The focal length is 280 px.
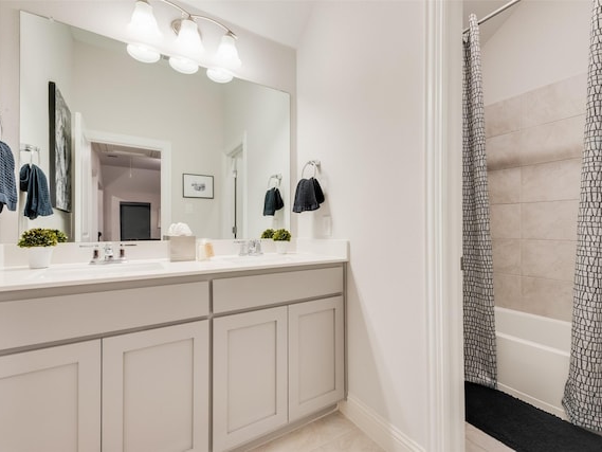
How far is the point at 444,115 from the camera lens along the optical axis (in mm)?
1103

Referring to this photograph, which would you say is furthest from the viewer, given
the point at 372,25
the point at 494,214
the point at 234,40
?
the point at 494,214

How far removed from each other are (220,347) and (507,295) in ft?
6.73

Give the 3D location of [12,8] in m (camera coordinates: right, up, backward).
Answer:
(-1.30, 0.97, -1.26)

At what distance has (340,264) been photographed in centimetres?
159

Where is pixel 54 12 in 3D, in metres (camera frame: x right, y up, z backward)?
(-1.18, 1.03, -1.34)

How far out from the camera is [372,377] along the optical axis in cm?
141

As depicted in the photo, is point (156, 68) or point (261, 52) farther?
point (261, 52)

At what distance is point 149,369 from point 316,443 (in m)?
0.87

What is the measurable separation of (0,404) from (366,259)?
4.73ft

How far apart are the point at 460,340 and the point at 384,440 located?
2.09 feet

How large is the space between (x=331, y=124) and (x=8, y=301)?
1.61 m

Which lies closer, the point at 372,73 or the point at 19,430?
the point at 19,430

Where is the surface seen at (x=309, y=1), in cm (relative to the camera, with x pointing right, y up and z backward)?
(6, 147, -184)

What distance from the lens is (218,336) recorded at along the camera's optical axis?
1205 mm

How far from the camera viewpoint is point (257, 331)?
4.30 ft

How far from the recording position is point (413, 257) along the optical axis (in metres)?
1.21

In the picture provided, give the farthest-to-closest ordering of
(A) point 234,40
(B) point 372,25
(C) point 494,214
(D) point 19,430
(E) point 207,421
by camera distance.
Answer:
(C) point 494,214 → (A) point 234,40 → (B) point 372,25 → (E) point 207,421 → (D) point 19,430

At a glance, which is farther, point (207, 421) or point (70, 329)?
point (207, 421)

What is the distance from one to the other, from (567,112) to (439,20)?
136 cm

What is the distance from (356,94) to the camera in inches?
59.7

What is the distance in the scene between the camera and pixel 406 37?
1.24 m

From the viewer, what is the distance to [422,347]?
1.17 m
